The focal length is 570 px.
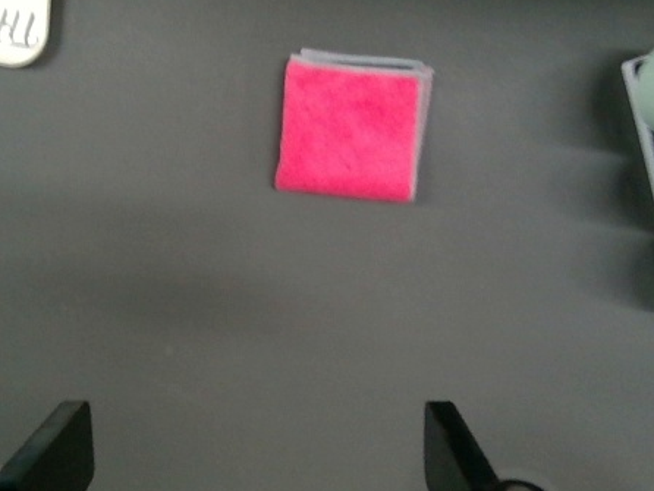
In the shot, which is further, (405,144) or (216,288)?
(216,288)

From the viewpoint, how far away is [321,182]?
0.497m

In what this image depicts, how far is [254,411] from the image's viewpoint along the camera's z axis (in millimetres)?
570

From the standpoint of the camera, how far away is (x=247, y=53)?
0.485 m

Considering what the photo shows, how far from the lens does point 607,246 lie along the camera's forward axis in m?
0.526

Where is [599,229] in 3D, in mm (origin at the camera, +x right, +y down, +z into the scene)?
(241, -15, 522)

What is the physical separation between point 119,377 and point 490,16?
18.99 inches

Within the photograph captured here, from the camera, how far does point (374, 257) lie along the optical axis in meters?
0.530

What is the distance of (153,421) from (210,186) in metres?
0.251

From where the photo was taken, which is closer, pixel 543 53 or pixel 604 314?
pixel 543 53

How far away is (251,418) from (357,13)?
0.396 m

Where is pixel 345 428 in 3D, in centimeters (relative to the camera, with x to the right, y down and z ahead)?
(1.7, 18.1, 57.3)

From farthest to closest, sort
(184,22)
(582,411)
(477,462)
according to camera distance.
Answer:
(582,411)
(184,22)
(477,462)

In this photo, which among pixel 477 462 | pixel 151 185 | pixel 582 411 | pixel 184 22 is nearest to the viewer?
pixel 477 462

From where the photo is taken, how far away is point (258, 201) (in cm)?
51.8

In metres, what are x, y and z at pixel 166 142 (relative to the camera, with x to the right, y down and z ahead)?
(-0.146, -0.094, 0.504)

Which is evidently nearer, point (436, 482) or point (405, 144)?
point (436, 482)

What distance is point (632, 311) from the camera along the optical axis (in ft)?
1.776

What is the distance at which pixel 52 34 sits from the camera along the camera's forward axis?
0.481 meters

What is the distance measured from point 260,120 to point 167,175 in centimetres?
9.9

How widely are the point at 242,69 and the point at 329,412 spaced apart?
33.8 centimetres

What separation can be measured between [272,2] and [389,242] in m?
0.236

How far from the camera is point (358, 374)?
1.834 ft
